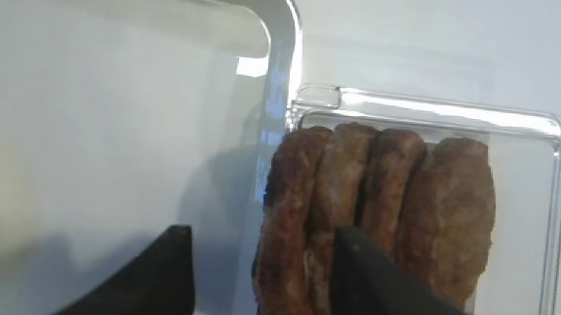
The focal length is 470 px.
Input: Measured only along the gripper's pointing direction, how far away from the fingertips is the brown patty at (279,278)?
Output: Close to 37 mm.
